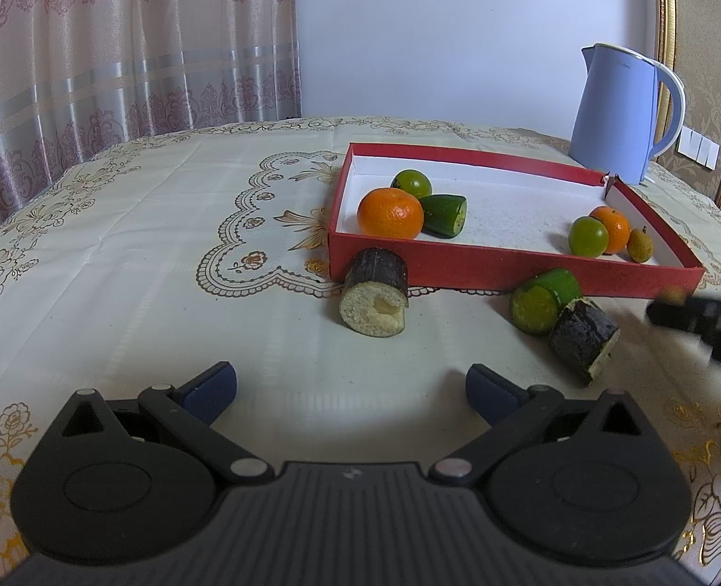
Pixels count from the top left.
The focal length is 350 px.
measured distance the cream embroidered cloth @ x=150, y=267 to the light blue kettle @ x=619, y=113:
62.9 centimeters
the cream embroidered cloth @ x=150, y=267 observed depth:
21.2 centimeters
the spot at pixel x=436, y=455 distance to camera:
12.3 centimeters
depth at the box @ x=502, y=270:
18.7 centimeters
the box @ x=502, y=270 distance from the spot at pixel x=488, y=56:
102.0 centimeters
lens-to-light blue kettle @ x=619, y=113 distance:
37.6 centimeters
